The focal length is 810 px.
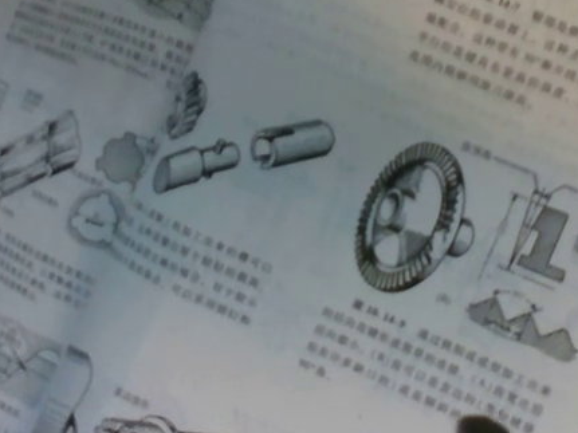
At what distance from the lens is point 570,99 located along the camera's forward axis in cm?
19.8

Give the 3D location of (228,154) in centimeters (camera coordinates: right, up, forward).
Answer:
(-1.6, 1.6, 21.3)

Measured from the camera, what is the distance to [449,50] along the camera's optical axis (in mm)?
204

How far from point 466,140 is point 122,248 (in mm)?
97

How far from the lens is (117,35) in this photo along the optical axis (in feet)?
0.880

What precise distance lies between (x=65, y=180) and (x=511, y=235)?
14.5cm

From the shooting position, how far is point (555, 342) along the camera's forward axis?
0.631ft

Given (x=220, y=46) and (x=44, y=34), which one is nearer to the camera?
(x=220, y=46)

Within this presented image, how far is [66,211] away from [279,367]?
97 mm

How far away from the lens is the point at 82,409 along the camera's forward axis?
0.219m

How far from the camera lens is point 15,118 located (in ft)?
0.944

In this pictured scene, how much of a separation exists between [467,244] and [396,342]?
30mm

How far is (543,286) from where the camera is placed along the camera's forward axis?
0.195m

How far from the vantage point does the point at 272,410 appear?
0.680 feet

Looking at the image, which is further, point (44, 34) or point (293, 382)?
point (44, 34)

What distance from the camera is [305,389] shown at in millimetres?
206

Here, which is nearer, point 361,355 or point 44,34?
point 361,355

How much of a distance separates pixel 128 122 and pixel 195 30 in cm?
3.5

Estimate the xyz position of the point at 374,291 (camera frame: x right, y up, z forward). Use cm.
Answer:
(2.2, -1.9, 20.4)

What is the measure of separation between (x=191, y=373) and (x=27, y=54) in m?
0.141

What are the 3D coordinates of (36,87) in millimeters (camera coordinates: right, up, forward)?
(-85, 43, 285)
